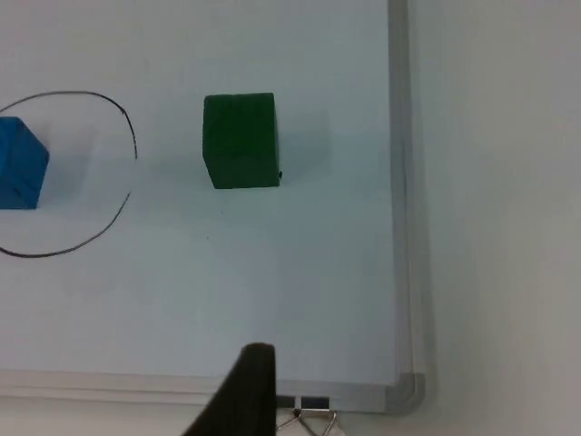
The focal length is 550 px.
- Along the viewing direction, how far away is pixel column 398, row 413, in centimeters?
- Close to 33.9 centimeters.
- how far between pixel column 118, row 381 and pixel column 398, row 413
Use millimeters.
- I'd say 176 millimeters.
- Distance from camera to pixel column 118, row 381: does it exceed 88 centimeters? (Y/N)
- N
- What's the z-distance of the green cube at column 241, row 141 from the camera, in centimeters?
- 36.1 centimeters, roughly.
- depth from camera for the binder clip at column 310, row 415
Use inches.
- Its depth is about 13.4 inches.
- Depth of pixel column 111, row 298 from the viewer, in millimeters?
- It's about 378 millimeters away.
